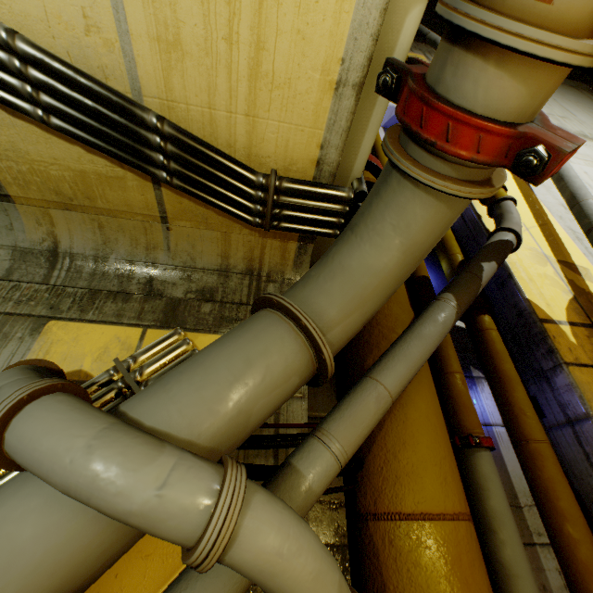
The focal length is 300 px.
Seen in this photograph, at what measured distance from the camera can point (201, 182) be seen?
190cm

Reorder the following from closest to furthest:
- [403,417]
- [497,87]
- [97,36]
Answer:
[497,87] < [97,36] < [403,417]

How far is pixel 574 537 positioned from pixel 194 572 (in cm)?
239

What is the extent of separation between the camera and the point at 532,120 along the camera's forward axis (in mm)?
1241

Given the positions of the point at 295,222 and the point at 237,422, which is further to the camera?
the point at 295,222

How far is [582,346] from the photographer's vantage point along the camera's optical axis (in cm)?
289

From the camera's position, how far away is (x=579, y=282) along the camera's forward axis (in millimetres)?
3516

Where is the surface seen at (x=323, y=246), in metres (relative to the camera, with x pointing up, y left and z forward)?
(0.44, -0.24, 2.64)

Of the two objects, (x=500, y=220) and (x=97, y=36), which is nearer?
(x=97, y=36)

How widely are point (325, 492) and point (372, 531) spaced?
0.31 metres

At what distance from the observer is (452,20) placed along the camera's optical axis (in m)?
1.05

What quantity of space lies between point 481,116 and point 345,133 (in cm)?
79

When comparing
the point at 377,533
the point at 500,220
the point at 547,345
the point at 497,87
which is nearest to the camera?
the point at 497,87

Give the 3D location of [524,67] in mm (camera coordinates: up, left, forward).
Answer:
(806, -803, 1042)

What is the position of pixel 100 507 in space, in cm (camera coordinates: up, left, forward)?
(-64, 60, 90)

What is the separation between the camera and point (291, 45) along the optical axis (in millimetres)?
1440

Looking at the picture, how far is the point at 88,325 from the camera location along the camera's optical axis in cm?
214

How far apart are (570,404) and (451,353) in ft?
3.76

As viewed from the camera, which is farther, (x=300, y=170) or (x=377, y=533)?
(x=300, y=170)

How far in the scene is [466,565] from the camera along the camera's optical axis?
150 cm

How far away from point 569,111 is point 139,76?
36.7 ft

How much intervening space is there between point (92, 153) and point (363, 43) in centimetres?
170

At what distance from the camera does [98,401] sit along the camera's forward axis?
1792 millimetres
